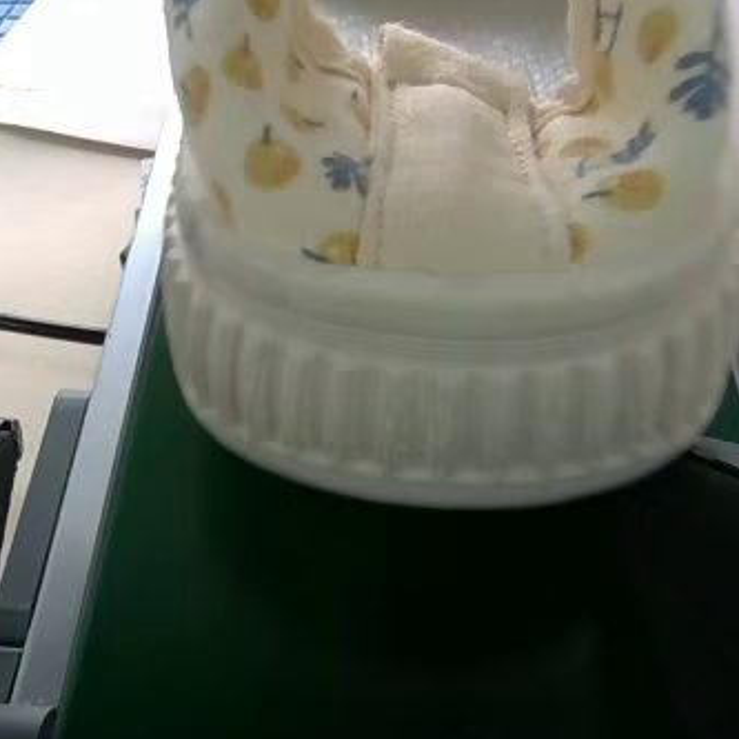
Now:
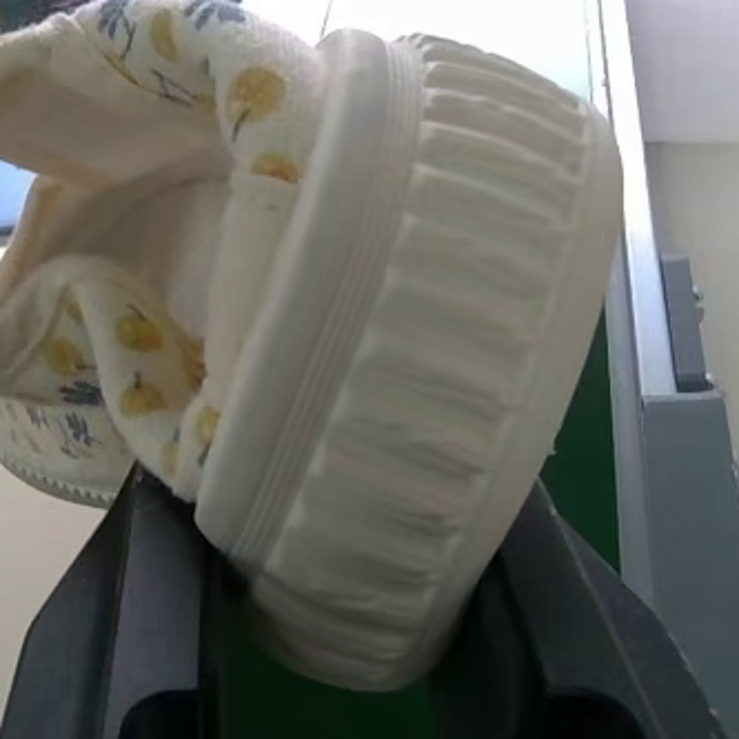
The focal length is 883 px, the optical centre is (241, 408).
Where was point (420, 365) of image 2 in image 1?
moved
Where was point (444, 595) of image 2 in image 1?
moved
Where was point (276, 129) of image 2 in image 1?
moved
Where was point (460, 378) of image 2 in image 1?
moved
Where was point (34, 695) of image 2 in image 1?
on the gripper
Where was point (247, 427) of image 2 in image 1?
moved
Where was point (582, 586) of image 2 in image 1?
on the gripper
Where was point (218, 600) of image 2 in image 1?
on the gripper
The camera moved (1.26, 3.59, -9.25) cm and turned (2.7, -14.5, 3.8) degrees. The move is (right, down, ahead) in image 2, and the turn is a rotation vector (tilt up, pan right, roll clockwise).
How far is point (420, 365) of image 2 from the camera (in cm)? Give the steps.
Match in image 1: it moved, so can't triangulate
Estimated depth ≈ 6.1 cm
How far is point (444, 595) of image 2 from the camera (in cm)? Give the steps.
Match in image 1: it moved, so can't triangulate
Estimated depth ≈ 6.3 cm
